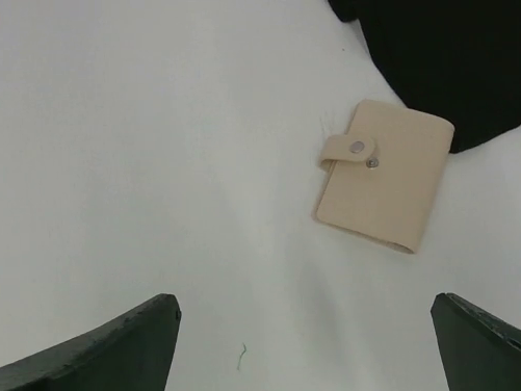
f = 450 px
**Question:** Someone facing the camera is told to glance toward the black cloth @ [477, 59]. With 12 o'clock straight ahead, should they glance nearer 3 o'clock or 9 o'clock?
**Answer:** 9 o'clock.

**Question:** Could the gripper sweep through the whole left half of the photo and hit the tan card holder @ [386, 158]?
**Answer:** No.

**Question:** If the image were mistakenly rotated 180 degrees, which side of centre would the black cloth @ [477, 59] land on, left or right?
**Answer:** Left.

